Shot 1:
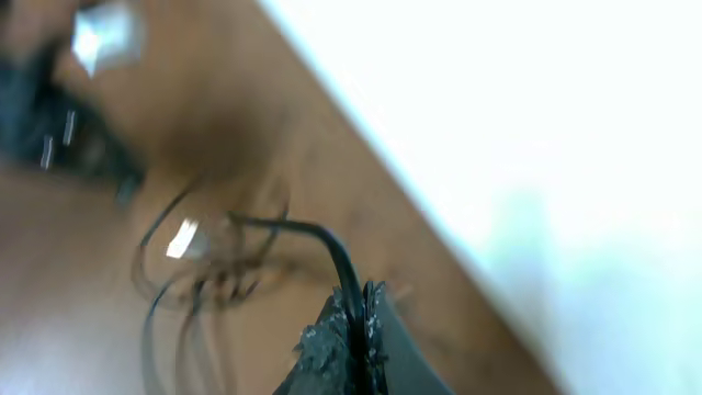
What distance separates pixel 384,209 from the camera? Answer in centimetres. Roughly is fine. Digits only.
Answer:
47
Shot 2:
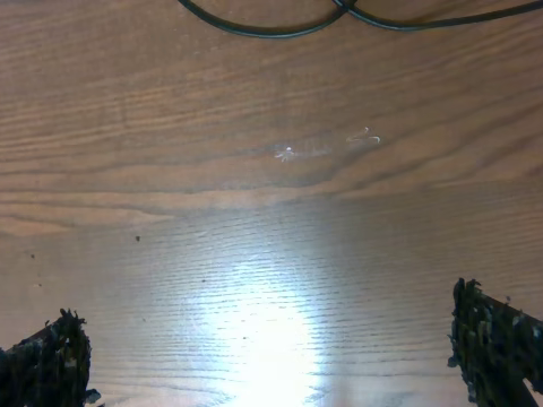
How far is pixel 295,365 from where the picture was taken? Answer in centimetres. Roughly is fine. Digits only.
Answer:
34
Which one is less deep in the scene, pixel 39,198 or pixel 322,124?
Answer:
pixel 322,124
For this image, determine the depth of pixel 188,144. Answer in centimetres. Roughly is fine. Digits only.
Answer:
31
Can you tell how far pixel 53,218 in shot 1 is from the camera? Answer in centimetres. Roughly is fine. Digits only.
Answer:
37
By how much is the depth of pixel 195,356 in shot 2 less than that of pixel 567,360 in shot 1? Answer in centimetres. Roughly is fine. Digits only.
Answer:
9
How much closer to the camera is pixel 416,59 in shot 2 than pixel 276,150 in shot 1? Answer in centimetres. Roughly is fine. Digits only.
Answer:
20
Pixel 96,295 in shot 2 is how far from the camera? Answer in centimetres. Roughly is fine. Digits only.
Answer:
35
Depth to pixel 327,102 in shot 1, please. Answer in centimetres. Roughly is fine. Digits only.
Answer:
53
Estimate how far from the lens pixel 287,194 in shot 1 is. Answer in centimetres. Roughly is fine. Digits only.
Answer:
45
